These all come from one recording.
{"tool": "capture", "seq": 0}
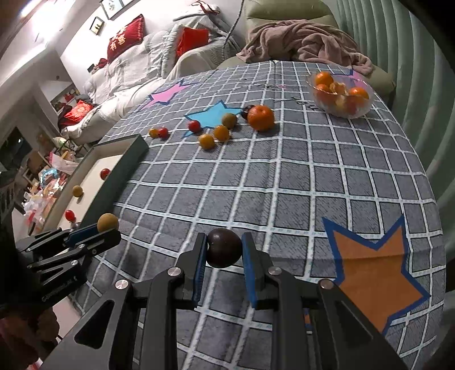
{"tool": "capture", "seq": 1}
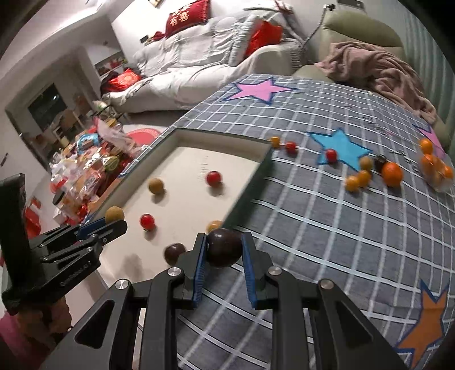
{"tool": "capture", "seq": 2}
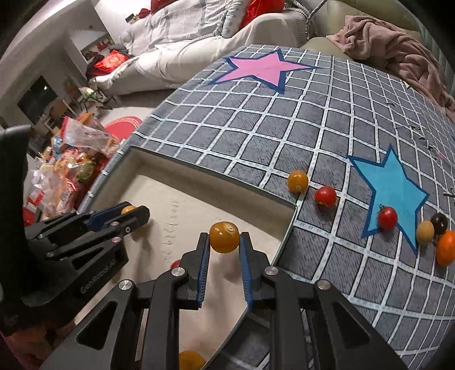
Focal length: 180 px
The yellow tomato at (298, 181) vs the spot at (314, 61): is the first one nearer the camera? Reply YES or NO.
YES
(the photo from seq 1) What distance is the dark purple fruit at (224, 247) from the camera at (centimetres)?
11.0 cm
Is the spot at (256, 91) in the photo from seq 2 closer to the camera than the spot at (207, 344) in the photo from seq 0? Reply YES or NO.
NO
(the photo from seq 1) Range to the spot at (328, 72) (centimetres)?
57.6 cm
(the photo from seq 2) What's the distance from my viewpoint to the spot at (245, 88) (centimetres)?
25.1 cm
